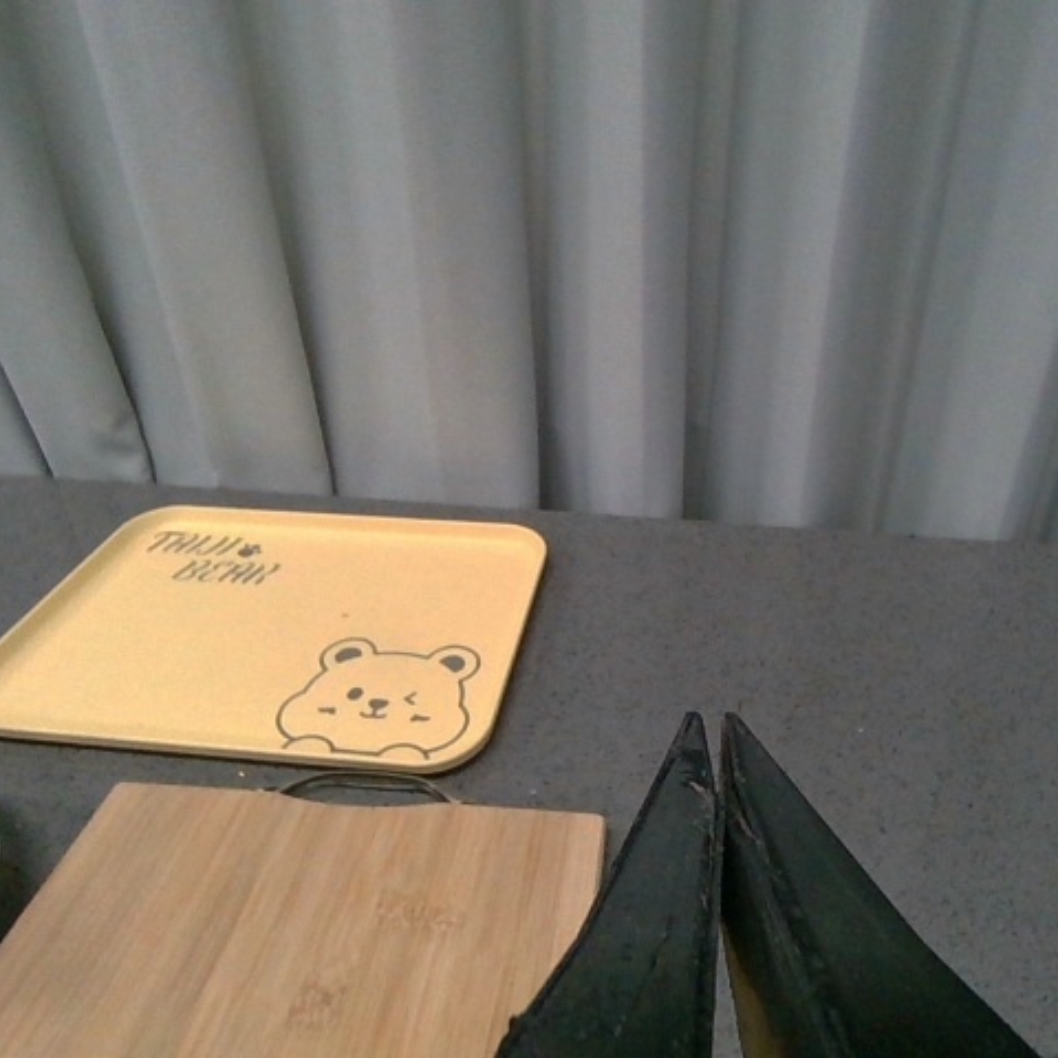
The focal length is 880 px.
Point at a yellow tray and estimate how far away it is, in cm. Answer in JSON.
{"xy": [333, 640], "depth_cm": 53.2}
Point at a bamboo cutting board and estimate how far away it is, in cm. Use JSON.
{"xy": [250, 924], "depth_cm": 35.6}
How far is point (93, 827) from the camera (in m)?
0.397
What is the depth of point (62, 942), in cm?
35.0
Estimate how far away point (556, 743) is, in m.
0.462
